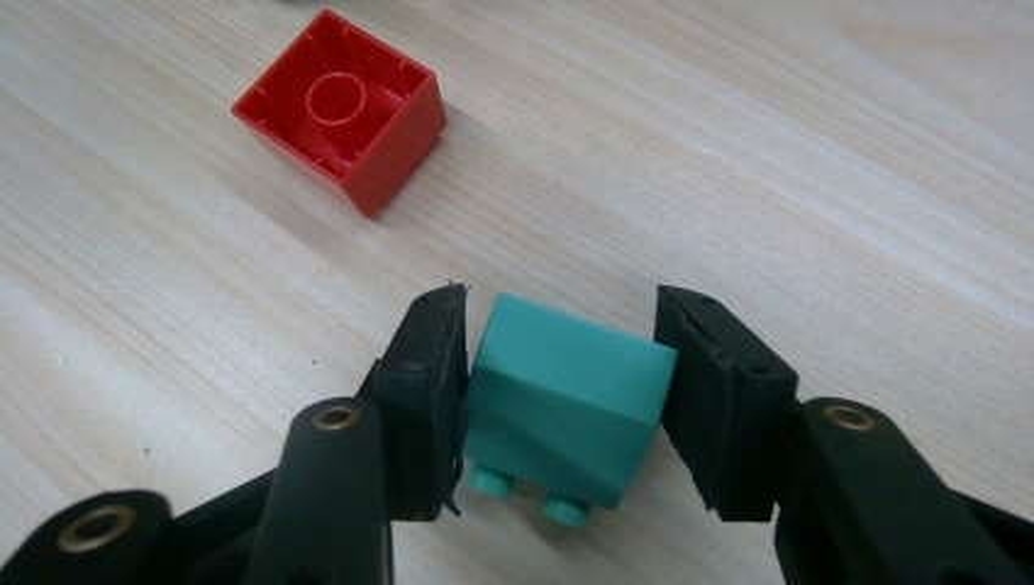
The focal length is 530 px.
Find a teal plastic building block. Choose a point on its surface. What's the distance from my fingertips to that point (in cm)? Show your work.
Where the fingertips would meet: at (558, 323), depth ≈ 11.2 cm
Teal plastic building block: at (569, 376), depth ≈ 8.1 cm
Forward = object depth − fingertip depth = 8.1 − 11.2 = -3.1 cm
Right of the fingertips ≈ -0.1 cm
Down from the fingertips ≈ 0.6 cm
Distance = √(forward² + right² + down²) = √((-3.1)² + (-0.1)² + 0.6²) = 3.2 cm
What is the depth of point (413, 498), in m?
0.072
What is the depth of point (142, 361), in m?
0.122
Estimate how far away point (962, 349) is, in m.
0.117
